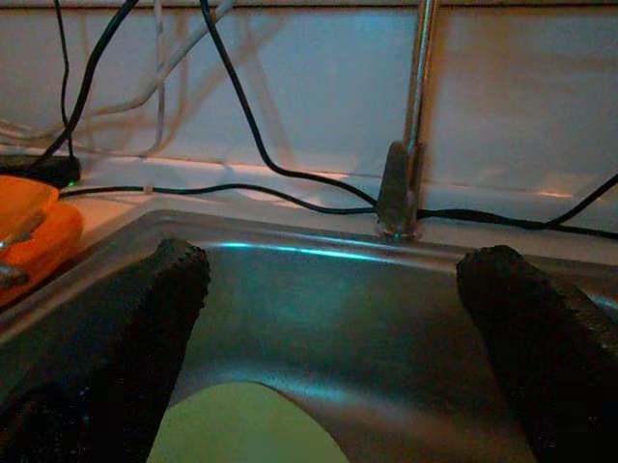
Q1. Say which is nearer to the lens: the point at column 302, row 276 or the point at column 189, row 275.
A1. the point at column 189, row 275

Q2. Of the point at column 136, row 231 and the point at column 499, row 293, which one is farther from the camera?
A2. the point at column 136, row 231

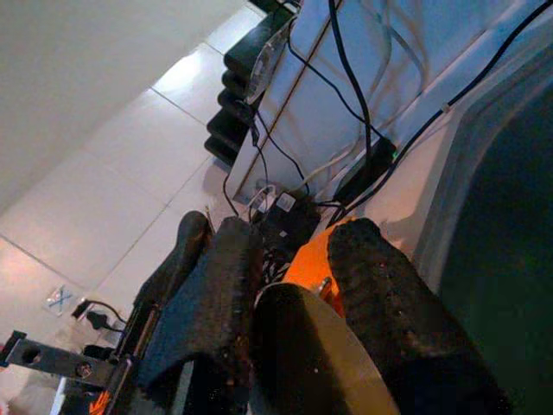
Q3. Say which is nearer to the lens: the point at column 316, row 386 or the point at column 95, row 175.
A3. the point at column 316, row 386

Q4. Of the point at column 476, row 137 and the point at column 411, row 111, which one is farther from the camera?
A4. the point at column 411, row 111

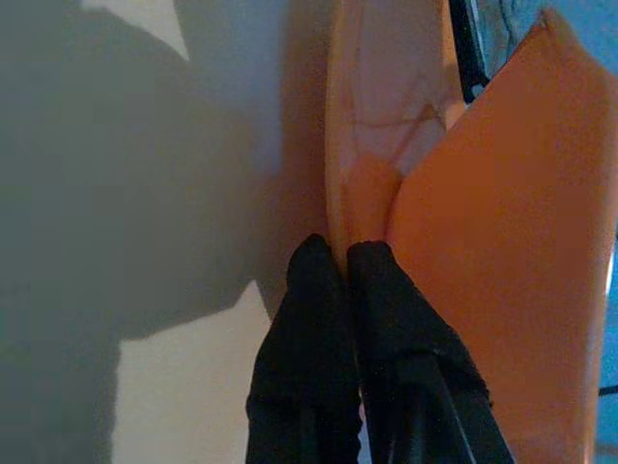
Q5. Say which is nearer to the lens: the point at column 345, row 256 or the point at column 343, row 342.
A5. the point at column 343, row 342

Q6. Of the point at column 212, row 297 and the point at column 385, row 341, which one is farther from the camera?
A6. the point at column 212, row 297

